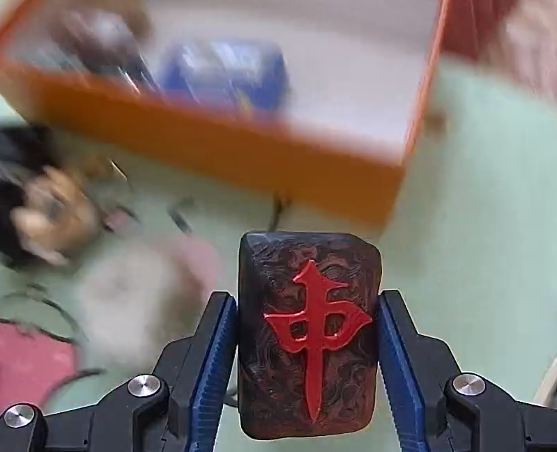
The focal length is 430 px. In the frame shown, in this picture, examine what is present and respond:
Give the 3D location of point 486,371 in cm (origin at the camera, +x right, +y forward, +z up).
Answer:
(9.2, 16.9, -6.7)

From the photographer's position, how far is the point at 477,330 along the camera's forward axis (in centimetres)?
17.7

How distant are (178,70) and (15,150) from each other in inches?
3.84

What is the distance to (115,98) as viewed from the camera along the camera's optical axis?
169mm

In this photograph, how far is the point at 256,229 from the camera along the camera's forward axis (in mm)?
205

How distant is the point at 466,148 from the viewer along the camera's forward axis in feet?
0.695

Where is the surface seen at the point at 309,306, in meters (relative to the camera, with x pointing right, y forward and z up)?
(0.008, 0.111, -0.021)

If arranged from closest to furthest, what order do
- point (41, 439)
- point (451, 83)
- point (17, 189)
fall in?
point (41, 439)
point (17, 189)
point (451, 83)

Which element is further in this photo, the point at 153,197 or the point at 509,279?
the point at 153,197

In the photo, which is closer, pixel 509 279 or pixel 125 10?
pixel 509 279

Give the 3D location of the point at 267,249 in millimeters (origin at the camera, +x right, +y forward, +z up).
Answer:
(-3, 114, -6)

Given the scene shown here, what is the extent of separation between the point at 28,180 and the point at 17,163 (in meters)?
0.013

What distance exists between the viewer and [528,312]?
17.6cm

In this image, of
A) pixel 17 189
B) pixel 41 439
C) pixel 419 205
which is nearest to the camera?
pixel 41 439

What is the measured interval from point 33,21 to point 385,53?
221 millimetres

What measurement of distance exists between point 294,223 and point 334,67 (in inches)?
3.81

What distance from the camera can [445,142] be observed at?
0.703 ft

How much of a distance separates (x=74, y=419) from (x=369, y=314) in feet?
0.256

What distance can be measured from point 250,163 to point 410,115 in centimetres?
9.5

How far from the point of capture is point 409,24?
22.1 centimetres

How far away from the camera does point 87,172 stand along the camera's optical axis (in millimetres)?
224

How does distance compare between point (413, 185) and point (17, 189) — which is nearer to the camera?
point (17, 189)

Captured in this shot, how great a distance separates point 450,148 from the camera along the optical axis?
0.697 ft
